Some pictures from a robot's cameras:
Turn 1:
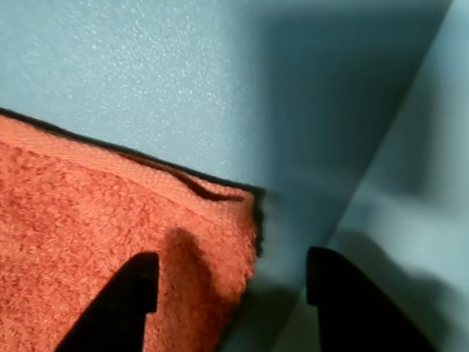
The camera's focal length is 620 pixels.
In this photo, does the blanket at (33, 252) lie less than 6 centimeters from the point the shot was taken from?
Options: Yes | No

No

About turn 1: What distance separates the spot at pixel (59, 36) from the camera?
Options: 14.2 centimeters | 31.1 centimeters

14.2 centimeters

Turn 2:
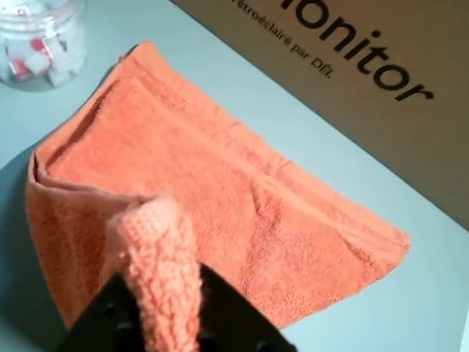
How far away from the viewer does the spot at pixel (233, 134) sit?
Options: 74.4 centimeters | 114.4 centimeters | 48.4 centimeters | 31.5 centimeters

31.5 centimeters

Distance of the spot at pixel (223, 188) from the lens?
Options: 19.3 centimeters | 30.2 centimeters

30.2 centimeters

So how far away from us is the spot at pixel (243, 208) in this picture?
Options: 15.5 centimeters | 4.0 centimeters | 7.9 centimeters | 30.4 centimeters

30.4 centimeters

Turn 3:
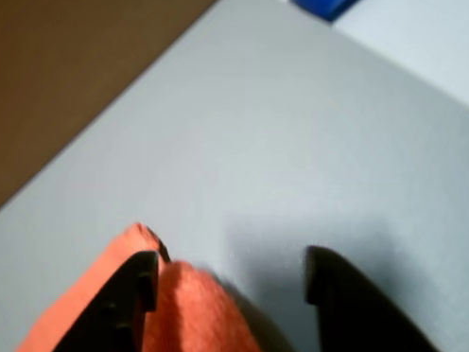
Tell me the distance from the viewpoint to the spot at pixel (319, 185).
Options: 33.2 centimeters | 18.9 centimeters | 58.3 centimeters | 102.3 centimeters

18.9 centimeters

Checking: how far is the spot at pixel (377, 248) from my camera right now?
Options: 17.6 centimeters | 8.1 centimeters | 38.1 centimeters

17.6 centimeters

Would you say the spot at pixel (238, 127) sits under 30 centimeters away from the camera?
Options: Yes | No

Yes

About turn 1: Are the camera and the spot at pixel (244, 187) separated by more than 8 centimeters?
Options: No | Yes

Yes

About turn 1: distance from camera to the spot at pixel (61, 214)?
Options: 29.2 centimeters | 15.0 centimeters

15.0 centimeters

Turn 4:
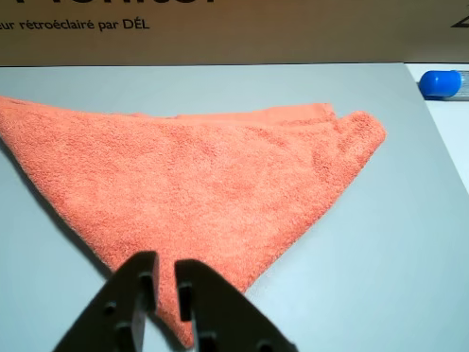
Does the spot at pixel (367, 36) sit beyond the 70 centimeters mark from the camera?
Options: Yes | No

No

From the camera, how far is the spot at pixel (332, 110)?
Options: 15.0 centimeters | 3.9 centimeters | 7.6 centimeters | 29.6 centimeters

29.6 centimeters

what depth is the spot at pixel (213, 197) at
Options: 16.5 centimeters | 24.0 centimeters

24.0 centimeters

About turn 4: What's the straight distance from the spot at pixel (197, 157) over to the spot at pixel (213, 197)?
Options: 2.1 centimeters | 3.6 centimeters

2.1 centimeters

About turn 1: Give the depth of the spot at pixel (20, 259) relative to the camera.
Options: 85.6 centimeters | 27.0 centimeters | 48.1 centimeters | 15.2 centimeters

15.2 centimeters

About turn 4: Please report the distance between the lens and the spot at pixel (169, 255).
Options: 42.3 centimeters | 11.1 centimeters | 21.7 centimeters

21.7 centimeters

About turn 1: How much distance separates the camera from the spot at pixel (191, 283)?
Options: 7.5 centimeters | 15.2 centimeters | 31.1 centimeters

15.2 centimeters

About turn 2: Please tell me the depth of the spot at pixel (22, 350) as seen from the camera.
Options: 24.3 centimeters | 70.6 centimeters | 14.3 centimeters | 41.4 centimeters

24.3 centimeters

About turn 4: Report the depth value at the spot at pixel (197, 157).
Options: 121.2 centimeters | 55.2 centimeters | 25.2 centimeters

25.2 centimeters

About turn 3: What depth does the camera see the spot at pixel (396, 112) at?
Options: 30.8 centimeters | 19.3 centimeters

19.3 centimeters

